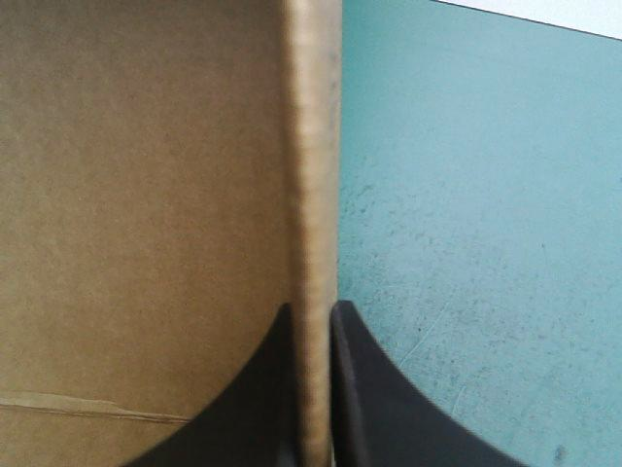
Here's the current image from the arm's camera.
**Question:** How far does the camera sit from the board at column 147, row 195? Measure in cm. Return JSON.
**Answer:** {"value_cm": 16.4}

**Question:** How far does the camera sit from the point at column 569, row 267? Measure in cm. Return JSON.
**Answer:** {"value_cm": 37.1}

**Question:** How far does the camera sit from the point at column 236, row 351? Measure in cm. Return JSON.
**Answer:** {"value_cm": 17.6}

